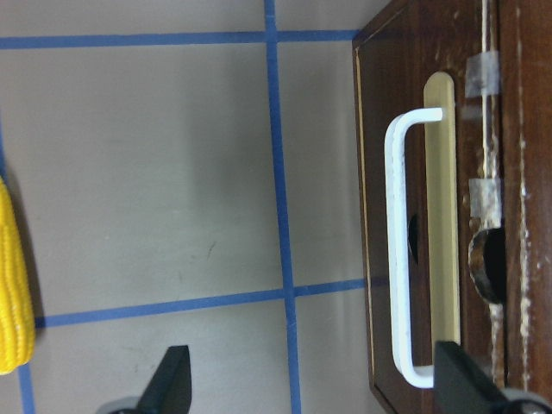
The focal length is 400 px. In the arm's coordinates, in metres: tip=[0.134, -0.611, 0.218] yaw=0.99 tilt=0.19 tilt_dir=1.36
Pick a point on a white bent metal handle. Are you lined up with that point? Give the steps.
White bent metal handle: at (418, 377)
Where the gripper would land: (251, 259)
Error right in the picture ≈ 0.084 m
Error up in the picture ≈ -0.050 m
Picture right, in the arm's axes = (cos(yaw), sin(yaw)) = (cos(0.99), sin(0.99)) = (0.549, 0.836)
Picture up, in the arm's axes = (-sin(yaw), cos(yaw)) = (-0.836, 0.549)
Move = error right × picture right + error up × picture up = 0.084 × (0.549, 0.836) + (-0.050) × (-0.836, 0.549) = (0.088, 0.043) m
Goal = tip + move = (0.134, -0.611) + (0.088, 0.043) = (0.222, -0.568) m
Length of the move = √(0.088² + 0.043²) = 0.098 m
Lined up (within 0.02 m)? 0.098 ≥ 0.02, so no
